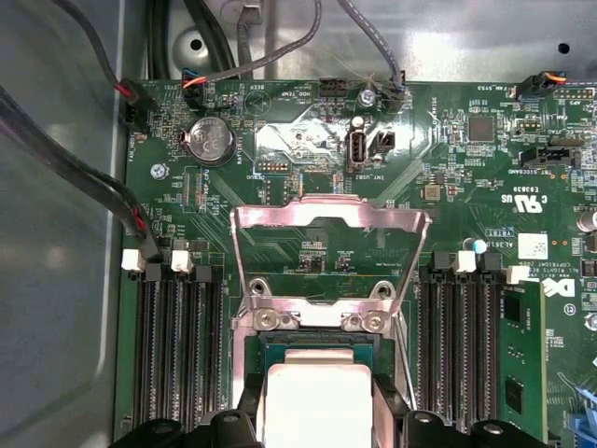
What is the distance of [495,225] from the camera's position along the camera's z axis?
0.16 meters

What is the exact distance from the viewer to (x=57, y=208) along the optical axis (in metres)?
0.13

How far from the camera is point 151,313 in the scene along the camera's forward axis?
0.529ft

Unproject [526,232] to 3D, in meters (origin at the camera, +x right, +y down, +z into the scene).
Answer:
(0.102, 0.002, 0.164)

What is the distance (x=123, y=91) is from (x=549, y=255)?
195mm

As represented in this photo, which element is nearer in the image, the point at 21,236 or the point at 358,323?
the point at 21,236

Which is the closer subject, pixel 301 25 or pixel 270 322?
pixel 270 322

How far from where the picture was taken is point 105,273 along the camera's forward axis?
15.9 centimetres

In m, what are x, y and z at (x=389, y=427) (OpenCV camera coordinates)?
(0.029, 0.063, 0.116)

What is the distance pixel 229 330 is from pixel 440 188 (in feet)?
0.37

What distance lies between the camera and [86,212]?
145 mm

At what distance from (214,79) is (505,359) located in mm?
167

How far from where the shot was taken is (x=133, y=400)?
0.528 feet

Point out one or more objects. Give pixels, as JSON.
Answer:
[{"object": "cpu cover", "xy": [280, 216]}]

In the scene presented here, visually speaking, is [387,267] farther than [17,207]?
Yes

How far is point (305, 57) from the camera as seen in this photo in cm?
18.4

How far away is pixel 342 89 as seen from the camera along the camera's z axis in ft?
0.55

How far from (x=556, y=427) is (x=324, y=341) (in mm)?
108
